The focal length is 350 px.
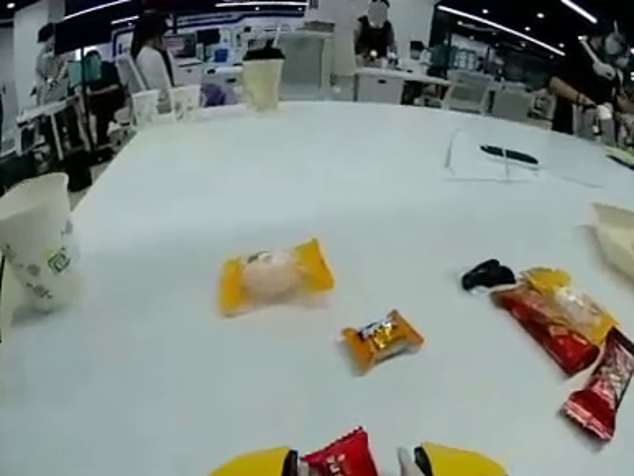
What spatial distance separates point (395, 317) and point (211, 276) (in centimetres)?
13.0

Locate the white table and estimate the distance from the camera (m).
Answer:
(309,179), 0.397 m

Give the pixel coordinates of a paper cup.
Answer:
[38,261]

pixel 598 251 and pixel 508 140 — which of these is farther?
pixel 508 140

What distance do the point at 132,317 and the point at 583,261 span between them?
399 millimetres

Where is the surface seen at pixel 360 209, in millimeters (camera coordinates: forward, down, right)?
(334, -28, 42)

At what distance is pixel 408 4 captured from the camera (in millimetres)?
4353

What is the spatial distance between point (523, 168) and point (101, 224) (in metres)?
0.639

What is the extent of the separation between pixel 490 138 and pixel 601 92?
118.7 cm

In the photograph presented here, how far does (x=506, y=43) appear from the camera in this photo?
4.089 m

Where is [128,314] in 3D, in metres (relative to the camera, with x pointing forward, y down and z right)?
(0.203, 0.046, -0.126)

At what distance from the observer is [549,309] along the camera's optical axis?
0.195 meters

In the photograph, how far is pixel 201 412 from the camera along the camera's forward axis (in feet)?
0.480

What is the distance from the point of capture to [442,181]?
1.377 feet

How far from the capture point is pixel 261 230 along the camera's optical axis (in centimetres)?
29.4

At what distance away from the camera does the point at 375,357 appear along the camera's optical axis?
0.173 metres

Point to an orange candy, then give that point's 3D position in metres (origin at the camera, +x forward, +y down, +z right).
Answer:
[381,338], at (0.180, 0.054, 0.035)

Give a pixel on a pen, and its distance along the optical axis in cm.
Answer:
[506, 153], 56.3 cm

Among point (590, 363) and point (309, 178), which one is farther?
point (309, 178)

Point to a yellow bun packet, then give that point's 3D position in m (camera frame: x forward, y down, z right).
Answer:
[275,276], at (0.214, 0.024, -0.026)

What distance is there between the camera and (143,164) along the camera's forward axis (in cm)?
46.2

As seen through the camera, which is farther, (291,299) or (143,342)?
(291,299)
